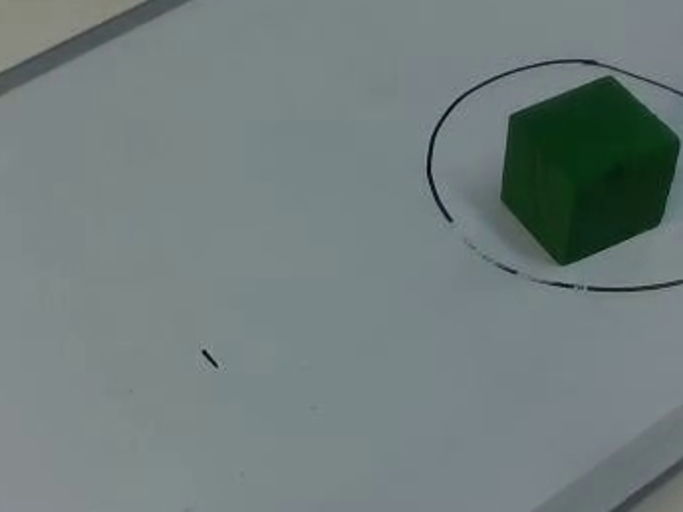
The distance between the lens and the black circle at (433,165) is 58 cm.
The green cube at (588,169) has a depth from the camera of 50 cm.
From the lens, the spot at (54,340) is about 51 cm away.
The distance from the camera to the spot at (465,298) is 52 cm.
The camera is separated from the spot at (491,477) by 45 cm.
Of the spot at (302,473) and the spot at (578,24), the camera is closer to the spot at (302,473).
